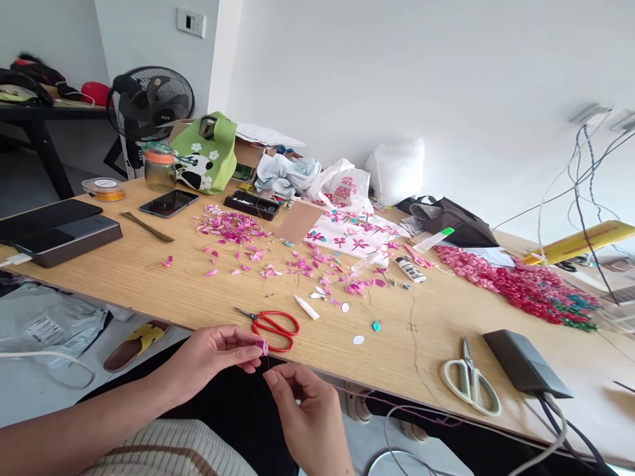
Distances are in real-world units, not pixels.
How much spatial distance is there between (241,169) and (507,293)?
105.5 centimetres

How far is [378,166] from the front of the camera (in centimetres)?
113.7

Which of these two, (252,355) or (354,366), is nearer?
(252,355)

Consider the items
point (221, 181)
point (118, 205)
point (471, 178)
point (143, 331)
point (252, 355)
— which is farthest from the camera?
point (471, 178)

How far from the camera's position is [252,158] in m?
0.694

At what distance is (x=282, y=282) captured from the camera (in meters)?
0.434

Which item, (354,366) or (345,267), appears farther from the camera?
(345,267)

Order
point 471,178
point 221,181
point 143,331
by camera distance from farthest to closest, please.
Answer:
point 471,178 > point 143,331 > point 221,181

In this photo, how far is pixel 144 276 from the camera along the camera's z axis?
307 millimetres

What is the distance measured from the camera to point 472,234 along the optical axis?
3.123 ft

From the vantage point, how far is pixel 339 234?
0.625 metres

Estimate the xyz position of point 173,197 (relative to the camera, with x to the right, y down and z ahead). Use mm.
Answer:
(-450, -172, 570)

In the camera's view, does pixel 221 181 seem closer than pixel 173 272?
No

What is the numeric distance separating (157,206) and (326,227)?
0.540m

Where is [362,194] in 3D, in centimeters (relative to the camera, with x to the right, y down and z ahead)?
(14.9, -20.3, 77.1)

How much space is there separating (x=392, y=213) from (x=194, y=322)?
1.061 metres

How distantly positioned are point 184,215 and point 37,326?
3.119ft

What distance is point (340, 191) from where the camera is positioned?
908 mm

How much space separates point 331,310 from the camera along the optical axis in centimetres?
42.7

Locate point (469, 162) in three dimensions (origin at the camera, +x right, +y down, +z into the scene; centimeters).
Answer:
(90.8, -62.5, 151.0)

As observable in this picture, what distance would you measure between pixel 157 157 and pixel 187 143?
0.452 ft

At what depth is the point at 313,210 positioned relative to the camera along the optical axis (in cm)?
49.5

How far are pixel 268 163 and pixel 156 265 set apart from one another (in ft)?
1.927
